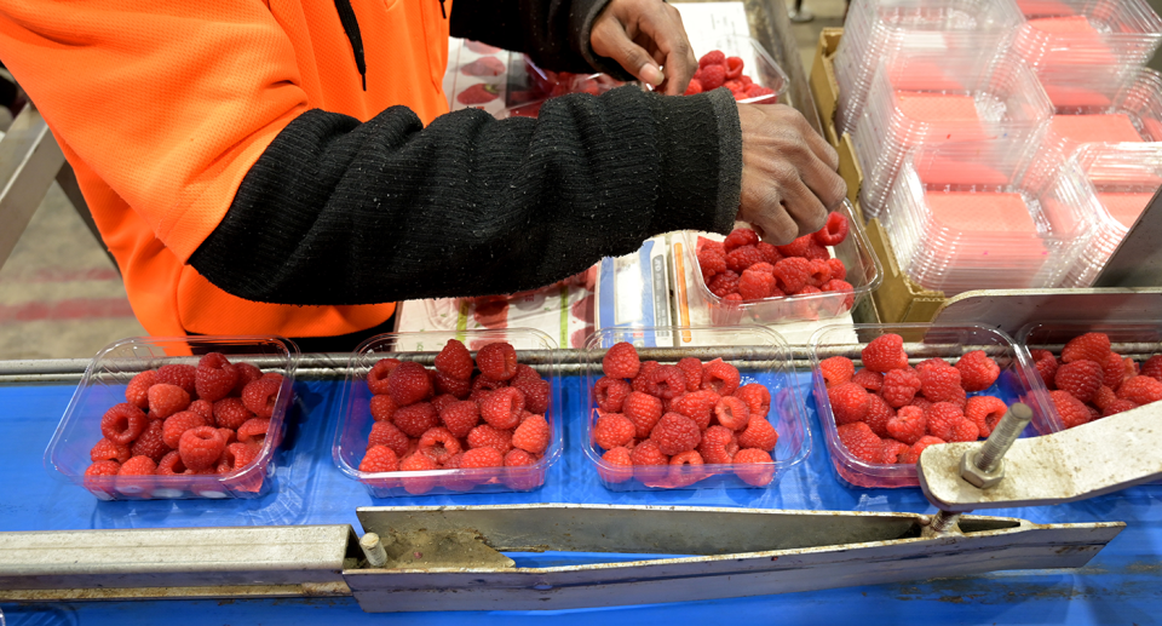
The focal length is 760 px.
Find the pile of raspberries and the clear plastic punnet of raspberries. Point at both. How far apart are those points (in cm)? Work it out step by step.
Pile of raspberries: pixel (189, 423), depth ≈ 48.9 cm
Clear plastic punnet of raspberries: pixel (172, 409), depth ≈ 49.9 cm
Gap in the image plane ≈ 1.8 cm
Depth gap = 49.9 - 48.9 = 1.0 cm
Total distance = √(gap in the image plane² + depth gap²) = √(1.8² + 1.0²) = 2.1 cm
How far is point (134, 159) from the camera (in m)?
0.39
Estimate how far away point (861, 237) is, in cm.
65.5
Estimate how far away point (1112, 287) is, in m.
0.52
